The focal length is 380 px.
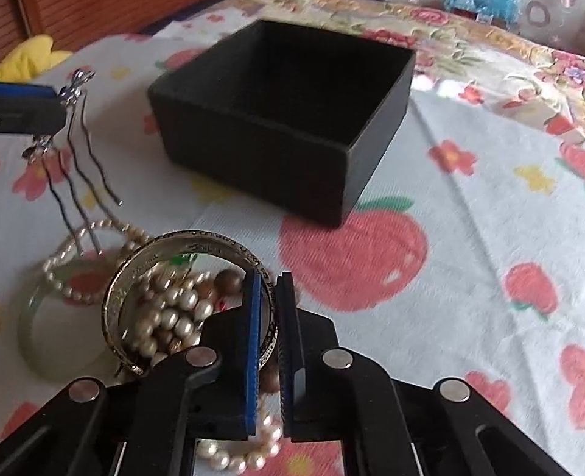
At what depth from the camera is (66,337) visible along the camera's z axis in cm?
16.1

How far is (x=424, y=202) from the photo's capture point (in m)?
0.214

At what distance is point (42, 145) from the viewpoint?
172mm

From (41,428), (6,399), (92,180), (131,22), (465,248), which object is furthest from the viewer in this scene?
(131,22)

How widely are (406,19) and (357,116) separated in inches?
42.91

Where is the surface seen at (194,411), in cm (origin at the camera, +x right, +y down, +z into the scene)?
(-2.0, 3.7, 7.1)

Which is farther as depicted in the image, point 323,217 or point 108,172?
point 108,172

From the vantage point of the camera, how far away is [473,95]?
78.4cm

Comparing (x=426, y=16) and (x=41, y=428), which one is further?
(x=426, y=16)

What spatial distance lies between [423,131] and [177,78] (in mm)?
176

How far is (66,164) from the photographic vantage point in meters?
0.242

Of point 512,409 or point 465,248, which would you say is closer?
point 512,409

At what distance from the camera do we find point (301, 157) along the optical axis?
17.3cm

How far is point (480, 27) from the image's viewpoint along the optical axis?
40.27 inches

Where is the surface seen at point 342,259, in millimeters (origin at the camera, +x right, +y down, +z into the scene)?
(25, 11, 191)

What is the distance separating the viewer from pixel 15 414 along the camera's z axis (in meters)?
0.132

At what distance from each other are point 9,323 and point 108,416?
149 millimetres

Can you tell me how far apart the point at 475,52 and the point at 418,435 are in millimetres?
1186

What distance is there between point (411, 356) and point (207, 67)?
0.701 ft

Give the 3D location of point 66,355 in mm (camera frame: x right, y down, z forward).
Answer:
(-110, 62, 155)

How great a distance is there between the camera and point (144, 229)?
0.204 meters

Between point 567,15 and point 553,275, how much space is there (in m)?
1.976

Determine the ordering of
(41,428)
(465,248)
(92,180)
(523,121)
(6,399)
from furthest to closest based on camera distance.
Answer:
(523,121)
(92,180)
(465,248)
(6,399)
(41,428)
